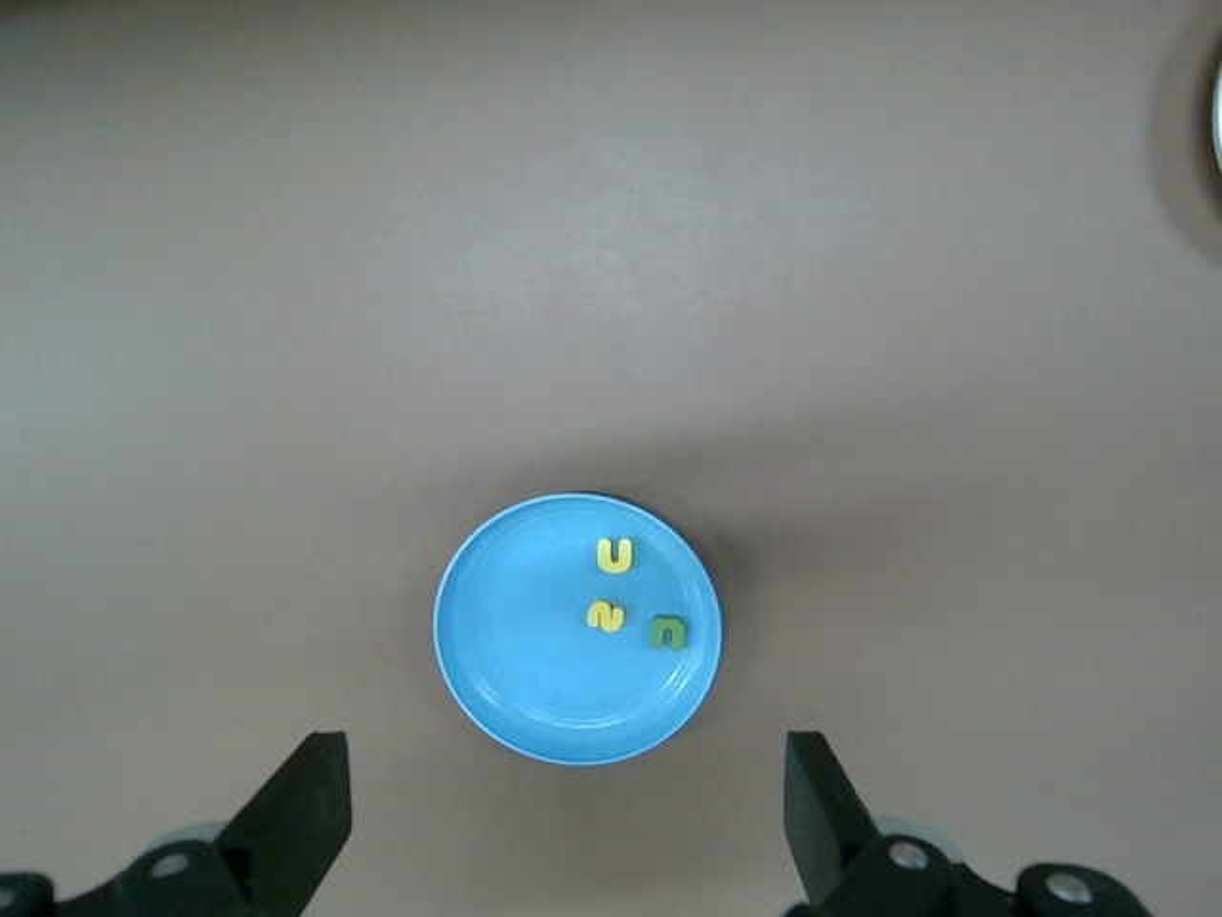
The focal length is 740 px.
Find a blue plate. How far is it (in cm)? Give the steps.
Location: (579, 654)
Edge pixels: (436, 629), (720, 629)
Size in pixels = 720 - 436 = 284 px
Actual size: about 19.7 cm
Depth = focal length * actual size / size in pixels = 740 * 19.7 / 284 = 51.3 cm
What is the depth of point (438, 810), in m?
0.564
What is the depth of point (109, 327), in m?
0.507
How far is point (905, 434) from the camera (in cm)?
49.9
